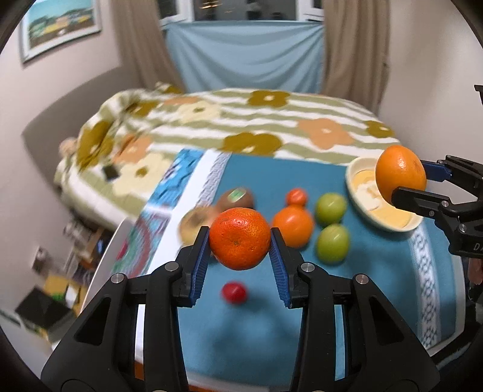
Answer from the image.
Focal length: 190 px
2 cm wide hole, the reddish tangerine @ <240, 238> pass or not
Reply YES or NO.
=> NO.
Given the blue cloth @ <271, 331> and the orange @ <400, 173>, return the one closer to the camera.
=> Going with the orange.
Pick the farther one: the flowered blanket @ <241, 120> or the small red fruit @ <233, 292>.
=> Probably the flowered blanket.
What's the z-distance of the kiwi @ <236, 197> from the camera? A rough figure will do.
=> It's 29 cm away.
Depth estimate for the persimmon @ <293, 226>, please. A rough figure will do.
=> Somewhere near 24 cm.
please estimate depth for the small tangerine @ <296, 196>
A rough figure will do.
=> The camera is 29 cm from the small tangerine @ <296, 196>.
